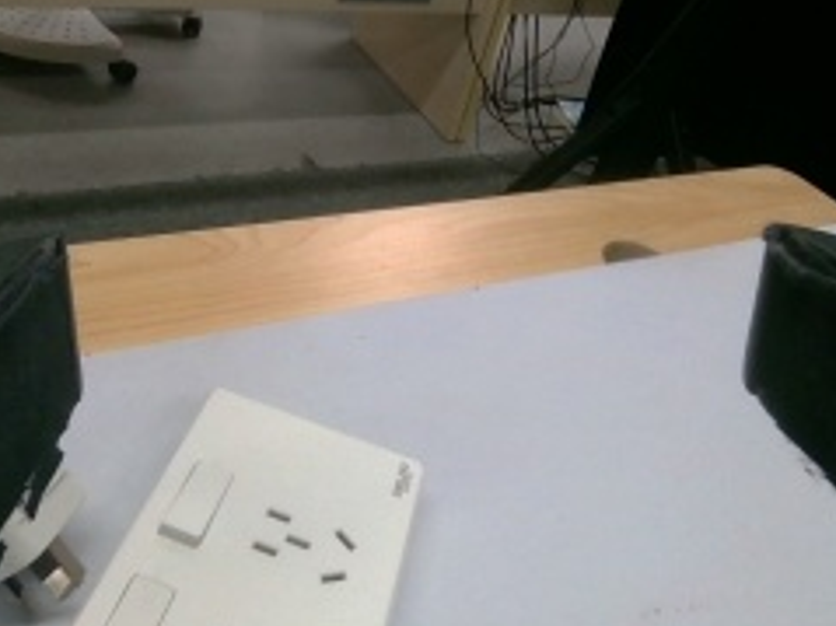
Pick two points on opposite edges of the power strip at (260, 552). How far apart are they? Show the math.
Real size ≈ 8.2 cm
Edges: (145, 510), (388, 599)
Size in the image = √((388 − 145)² + (599 − 510)²) = 259 px
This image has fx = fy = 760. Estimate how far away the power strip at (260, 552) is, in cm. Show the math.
Distance from the camera = focal length × real size ÷ size in the image = 760 × 8.2 ÷ 259 = 24.1 cm
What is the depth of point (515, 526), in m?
0.293
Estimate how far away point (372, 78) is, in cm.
208.6
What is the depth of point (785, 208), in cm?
59.1
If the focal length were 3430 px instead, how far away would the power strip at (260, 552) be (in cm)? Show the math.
Distance from the camera = focal length × real size ÷ size in the image = 3430 × 8.2 ÷ 259 = 108.6 cm
